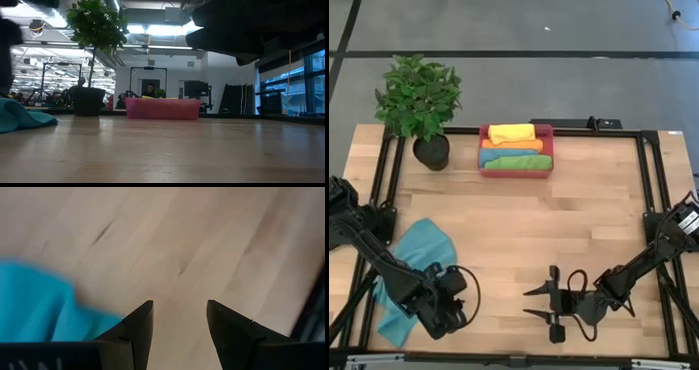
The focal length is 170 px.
### By how much should the gripper move forward to bring its tips level with the teal-blue microfiber towel at (41, 309)?
22 mm forward.

### If I wanted my jaws lined up with the dark strip at (316, 313), how far would I slide sideways?
About 166 mm to the right, I think.

### lateral/vertical alignment correction for the teal-blue microfiber towel at (41, 309)
You'd go 112 mm to the left and 14 mm down.

### How far in front of the end effector tip, along its axis, is the dark strip at (316, 313)?
68 mm.

